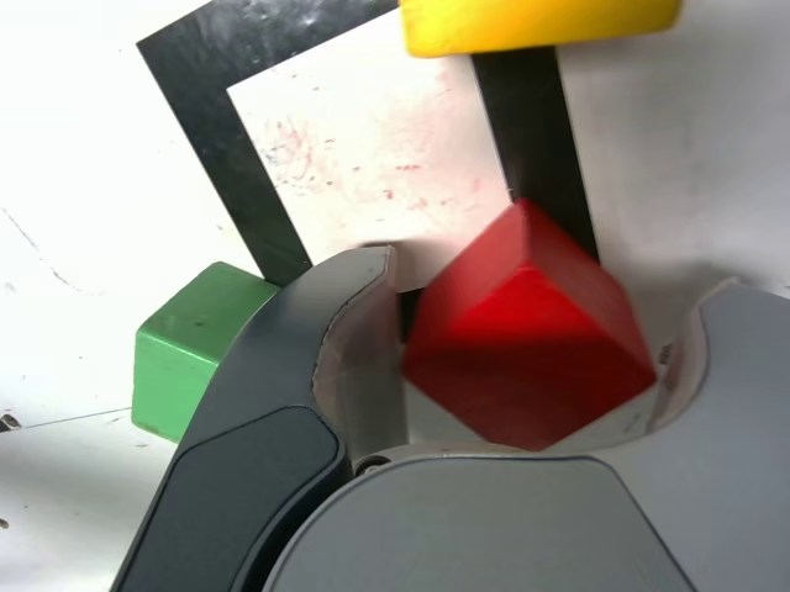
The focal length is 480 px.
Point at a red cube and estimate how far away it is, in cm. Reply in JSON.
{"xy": [525, 345], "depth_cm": 10.6}
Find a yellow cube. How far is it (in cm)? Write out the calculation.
Pixel: (442, 27)
Endpoints: (405, 28), (668, 28)
Span in pixels = 668 - 405 = 263 px
Real span ≈ 3.9 cm
Distance from the camera = focal length × real span / span in pixels = 480 × 3.9 / 263 = 7.1 cm
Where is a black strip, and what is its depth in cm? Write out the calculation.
Pixel: (520, 80)
Endpoints: (502, 163), (574, 148)
Span in pixels = √((574 - 502)² + (163 - 148)²) = 74 px
Real span ≈ 1.8 cm
Distance from the camera = focal length × real span / span in pixels = 480 × 1.8 / 74 = 11.7 cm
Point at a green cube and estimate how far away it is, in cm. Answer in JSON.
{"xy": [182, 344], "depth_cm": 12.3}
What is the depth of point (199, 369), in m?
0.124
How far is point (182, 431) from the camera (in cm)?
13.8
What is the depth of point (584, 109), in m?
0.112
